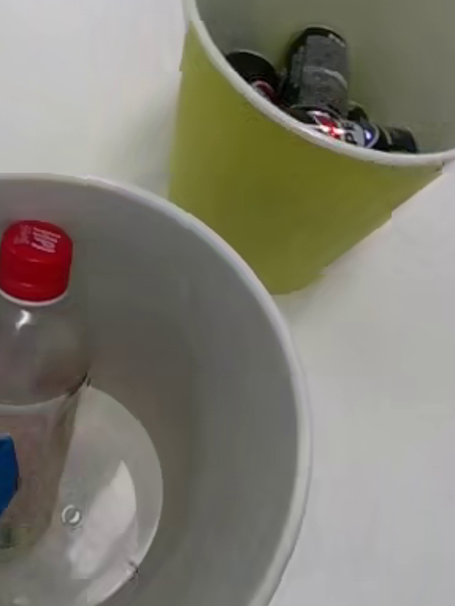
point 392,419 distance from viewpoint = 49.8 cm
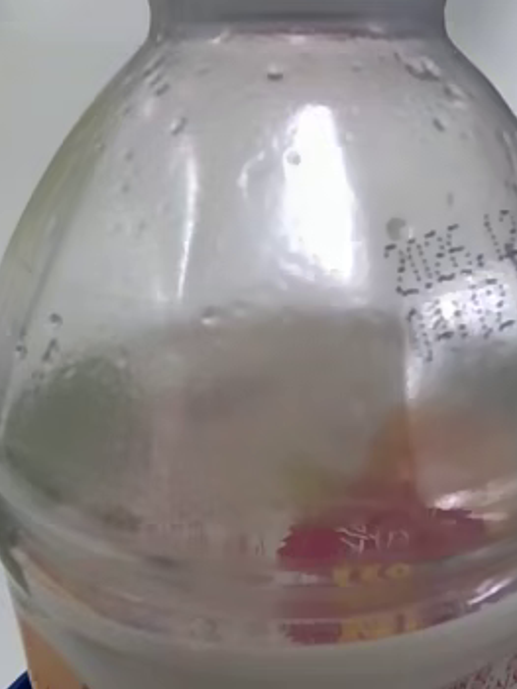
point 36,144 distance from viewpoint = 43.9 cm
